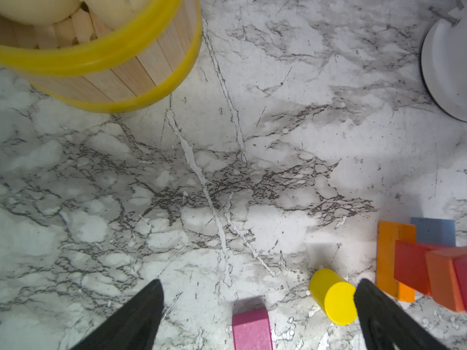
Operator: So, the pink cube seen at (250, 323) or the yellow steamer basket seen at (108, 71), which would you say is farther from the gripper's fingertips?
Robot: yellow steamer basket
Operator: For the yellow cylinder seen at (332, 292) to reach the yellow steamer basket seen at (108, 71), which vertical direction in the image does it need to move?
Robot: up
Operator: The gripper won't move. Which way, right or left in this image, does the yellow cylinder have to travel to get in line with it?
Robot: left
